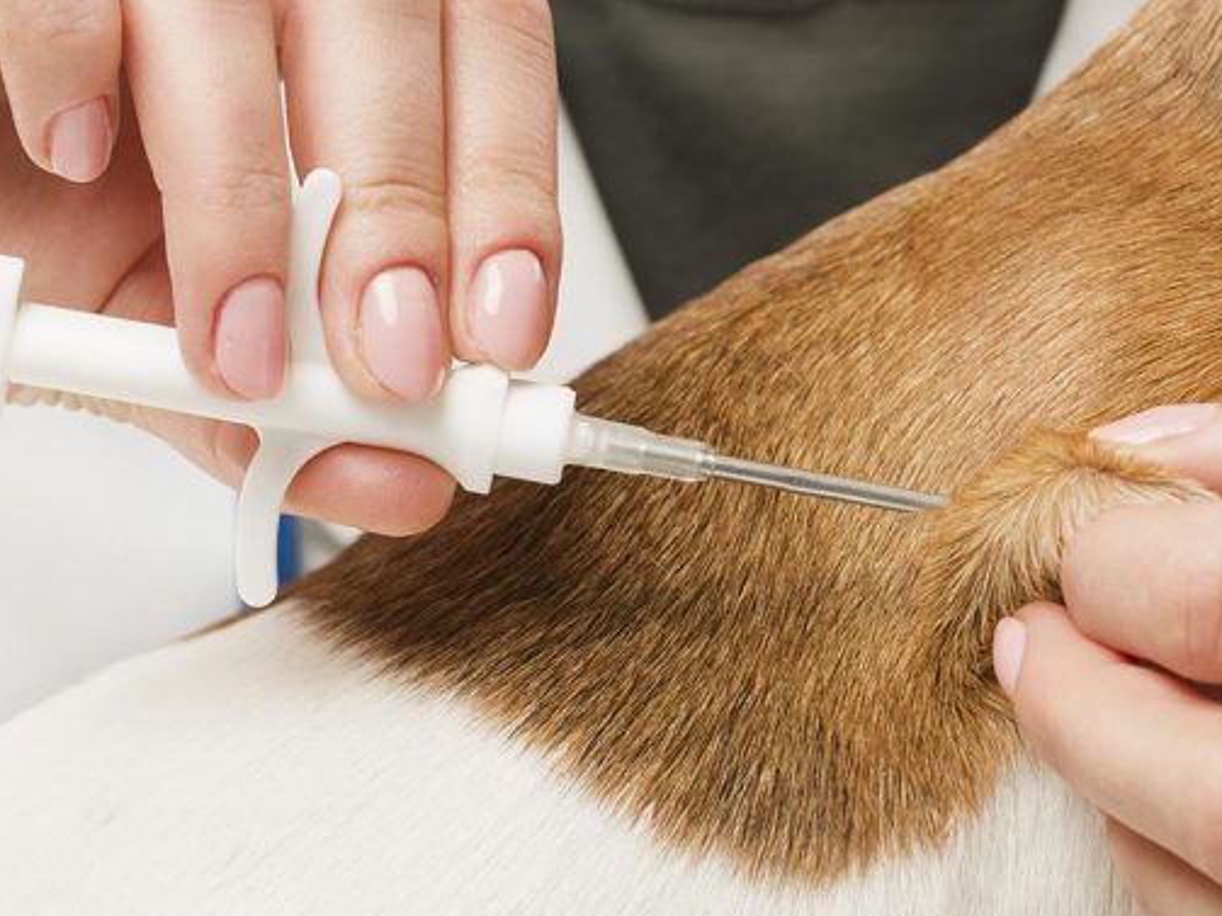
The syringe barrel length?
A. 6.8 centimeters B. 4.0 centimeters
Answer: A
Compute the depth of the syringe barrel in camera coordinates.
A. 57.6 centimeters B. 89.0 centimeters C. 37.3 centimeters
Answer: C
